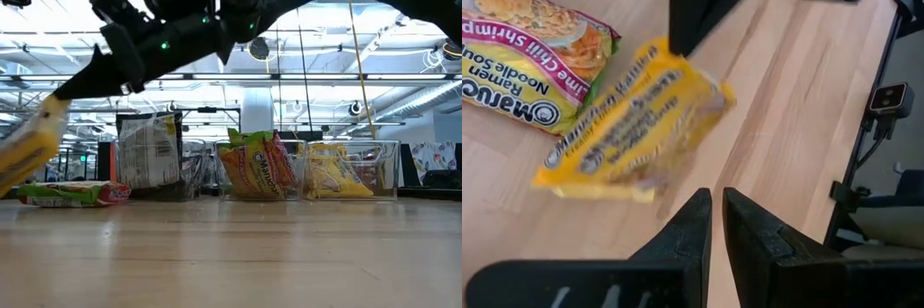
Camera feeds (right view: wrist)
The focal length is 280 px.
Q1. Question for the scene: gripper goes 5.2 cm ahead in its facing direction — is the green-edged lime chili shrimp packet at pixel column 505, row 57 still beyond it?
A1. yes

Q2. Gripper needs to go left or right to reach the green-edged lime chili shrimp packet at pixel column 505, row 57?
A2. left

